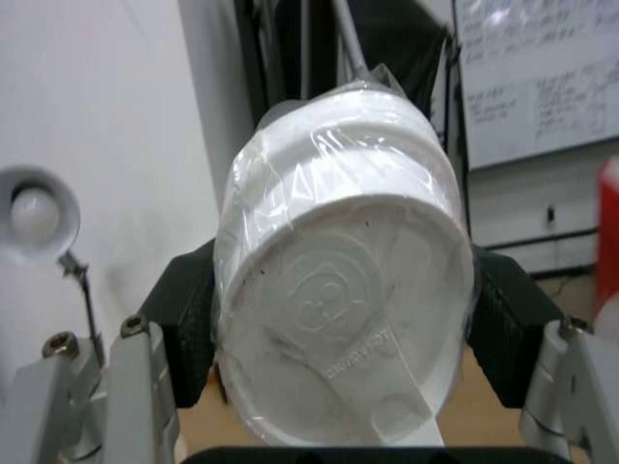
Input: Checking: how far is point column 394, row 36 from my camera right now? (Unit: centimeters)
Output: 102.1 cm
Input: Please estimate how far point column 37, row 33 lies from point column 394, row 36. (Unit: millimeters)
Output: 978 mm
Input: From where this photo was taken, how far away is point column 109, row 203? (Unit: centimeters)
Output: 79.0 cm
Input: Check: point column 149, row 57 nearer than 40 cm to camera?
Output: no
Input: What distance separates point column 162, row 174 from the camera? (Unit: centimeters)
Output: 72.6 cm
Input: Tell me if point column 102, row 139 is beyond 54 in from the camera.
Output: no
